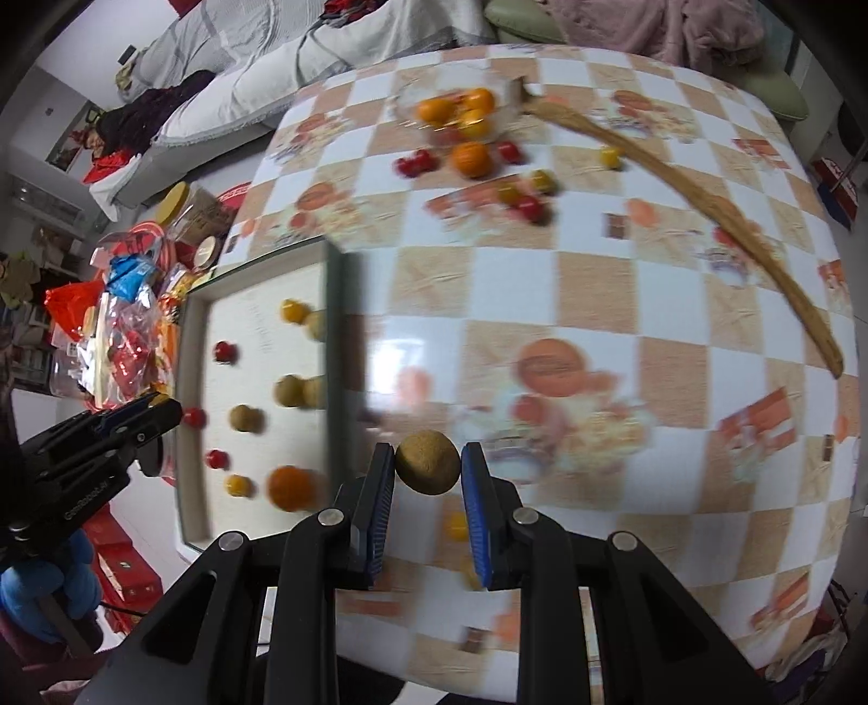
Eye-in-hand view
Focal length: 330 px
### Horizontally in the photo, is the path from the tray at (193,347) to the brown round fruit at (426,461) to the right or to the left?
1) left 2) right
2

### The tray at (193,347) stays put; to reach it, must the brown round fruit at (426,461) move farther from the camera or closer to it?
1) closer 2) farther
2

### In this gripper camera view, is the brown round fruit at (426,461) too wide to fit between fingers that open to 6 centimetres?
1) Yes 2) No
2

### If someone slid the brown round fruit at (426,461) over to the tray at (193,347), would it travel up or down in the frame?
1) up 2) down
1

